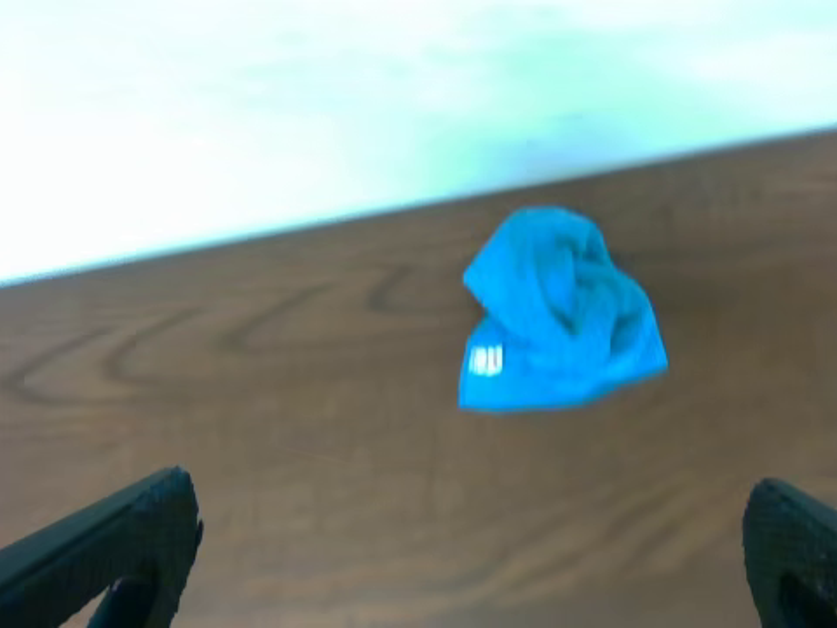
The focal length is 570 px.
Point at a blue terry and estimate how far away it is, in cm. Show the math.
Pixel: (565, 342)
Edge pixels: (563, 210), (563, 407)
Apparent size = 407 - 210 = 197 px
Real size ≈ 16.2 cm
Distance from the camera = focal length · real size / apparent size = 570 · 16.2 / 197 = 46.9 cm
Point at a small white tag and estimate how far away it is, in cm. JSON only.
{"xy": [483, 354], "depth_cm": 47.0}
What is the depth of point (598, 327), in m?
0.43
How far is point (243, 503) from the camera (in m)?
0.44
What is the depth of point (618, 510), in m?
0.42
